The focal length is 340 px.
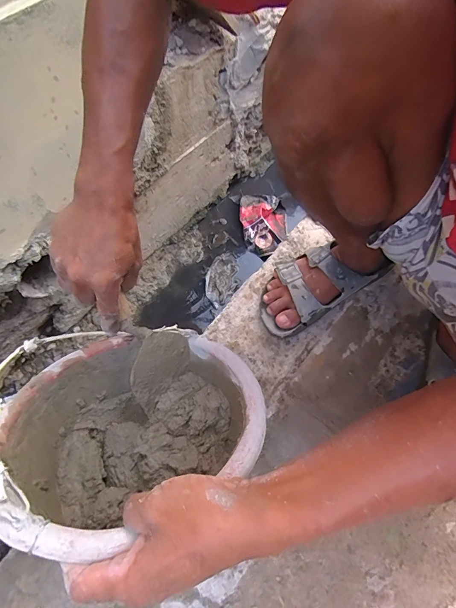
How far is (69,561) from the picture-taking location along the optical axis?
230mm

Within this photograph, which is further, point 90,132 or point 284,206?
point 284,206

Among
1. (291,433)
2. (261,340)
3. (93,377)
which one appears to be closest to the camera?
(93,377)

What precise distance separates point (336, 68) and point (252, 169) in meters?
0.99

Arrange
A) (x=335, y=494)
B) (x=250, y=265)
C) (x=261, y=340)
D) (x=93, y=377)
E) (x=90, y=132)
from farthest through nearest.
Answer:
1. (x=250, y=265)
2. (x=261, y=340)
3. (x=93, y=377)
4. (x=90, y=132)
5. (x=335, y=494)

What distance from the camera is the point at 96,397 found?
0.42m

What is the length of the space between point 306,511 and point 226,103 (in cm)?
86.0

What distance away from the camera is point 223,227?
105.5 centimetres

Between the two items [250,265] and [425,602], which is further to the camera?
[250,265]

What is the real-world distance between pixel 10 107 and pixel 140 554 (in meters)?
0.50

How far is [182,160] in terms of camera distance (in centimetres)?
82.0

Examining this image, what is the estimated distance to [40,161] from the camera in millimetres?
506

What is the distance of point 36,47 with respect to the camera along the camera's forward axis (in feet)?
1.34

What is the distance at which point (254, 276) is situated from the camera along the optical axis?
59.0cm

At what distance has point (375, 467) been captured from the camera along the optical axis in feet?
0.78

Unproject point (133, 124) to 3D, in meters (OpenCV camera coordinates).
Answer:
(-0.090, -0.169, 0.323)

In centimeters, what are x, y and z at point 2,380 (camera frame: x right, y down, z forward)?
(-53.9, 18.2, 81.9)

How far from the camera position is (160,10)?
310 mm

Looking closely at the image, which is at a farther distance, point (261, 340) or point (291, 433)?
point (261, 340)

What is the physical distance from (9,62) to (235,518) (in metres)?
0.51

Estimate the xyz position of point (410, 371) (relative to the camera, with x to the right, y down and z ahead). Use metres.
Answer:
(0.292, 0.108, 0.548)

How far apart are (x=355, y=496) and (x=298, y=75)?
26.9 cm

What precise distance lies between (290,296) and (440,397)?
0.30m
